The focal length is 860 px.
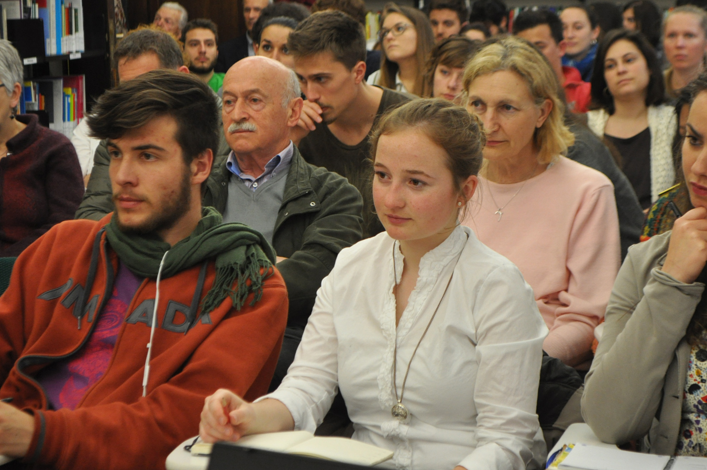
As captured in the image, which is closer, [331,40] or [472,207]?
[472,207]

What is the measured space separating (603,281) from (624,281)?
2.12 feet

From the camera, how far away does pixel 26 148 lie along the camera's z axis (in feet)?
11.0

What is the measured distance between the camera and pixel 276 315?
1750 millimetres

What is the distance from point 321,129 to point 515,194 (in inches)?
41.1

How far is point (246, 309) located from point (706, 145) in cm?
94

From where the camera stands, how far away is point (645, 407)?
1.60 metres

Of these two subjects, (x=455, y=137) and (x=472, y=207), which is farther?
(x=472, y=207)

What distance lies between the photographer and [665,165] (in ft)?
11.8

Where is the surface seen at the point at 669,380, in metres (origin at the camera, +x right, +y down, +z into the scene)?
(0.60, 0.27, 1.63)

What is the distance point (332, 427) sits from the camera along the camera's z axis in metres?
1.92

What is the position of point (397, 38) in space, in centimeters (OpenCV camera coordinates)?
(24, -107, 465)

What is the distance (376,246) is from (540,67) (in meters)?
0.98

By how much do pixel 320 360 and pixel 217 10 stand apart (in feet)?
18.3

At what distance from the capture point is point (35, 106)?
5.17 metres

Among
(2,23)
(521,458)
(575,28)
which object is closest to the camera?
(521,458)

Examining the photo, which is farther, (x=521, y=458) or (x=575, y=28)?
(x=575, y=28)

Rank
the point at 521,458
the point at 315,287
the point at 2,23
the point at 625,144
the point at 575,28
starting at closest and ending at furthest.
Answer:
the point at 521,458
the point at 315,287
the point at 625,144
the point at 2,23
the point at 575,28

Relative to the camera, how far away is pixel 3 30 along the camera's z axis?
478 cm

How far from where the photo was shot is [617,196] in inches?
109

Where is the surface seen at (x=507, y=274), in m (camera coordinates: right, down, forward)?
(0.30, 0.08, 1.66)

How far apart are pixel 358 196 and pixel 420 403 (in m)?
1.04

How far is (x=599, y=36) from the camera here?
6387mm
